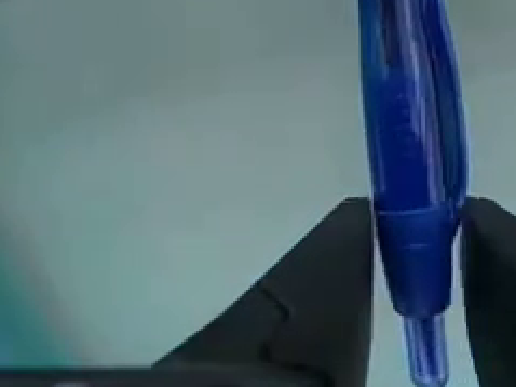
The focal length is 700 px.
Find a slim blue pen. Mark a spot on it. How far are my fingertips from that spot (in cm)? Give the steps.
Where the fingertips would meet: pixel (428, 235), depth ≈ 11.0 cm
Slim blue pen: pixel (413, 109), depth ≈ 9.8 cm
Forward = object depth − fingertip depth = 9.8 − 11.0 = -1.2 cm
Right of the fingertips ≈ -0.3 cm
Down from the fingertips ≈ -2.0 cm
Total distance = √(forward² + right² + down²) = √((-1.2)² + (-0.3)² + (-2.0)²) = 2.4 cm
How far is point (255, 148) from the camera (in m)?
0.147
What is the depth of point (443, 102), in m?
0.103
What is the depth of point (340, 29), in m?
0.137
